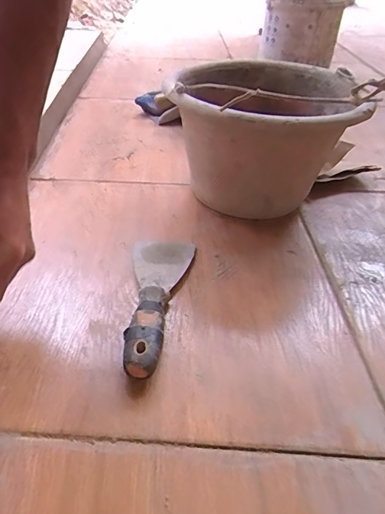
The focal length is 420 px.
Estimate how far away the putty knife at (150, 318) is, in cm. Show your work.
Opposite edges: (163, 241), (147, 378)
True span parallel to the image plane ≈ 14.1 cm
Span in pixels = √((163 − 147)² + (378 − 241)²) = 138 px
Depth = focal length × true span ÷ span in pixels = 420 × 14.1 ÷ 138 = 42.9 cm
